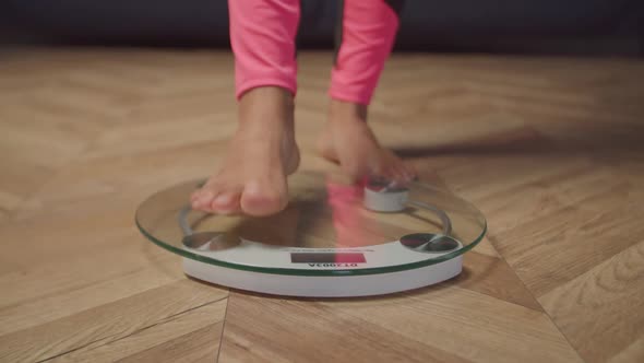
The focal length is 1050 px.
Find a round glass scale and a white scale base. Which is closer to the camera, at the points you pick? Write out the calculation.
Round glass scale: pixel (320, 237), depth ≈ 102.1 cm
White scale base: pixel (325, 281), depth ≈ 92.4 cm
Depths: 92.4 < 102.1
Closer: white scale base
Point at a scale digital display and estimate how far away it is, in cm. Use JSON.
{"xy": [328, 258], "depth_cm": 94.7}
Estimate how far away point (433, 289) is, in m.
0.953
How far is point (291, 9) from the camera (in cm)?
107.4
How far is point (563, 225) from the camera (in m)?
1.116
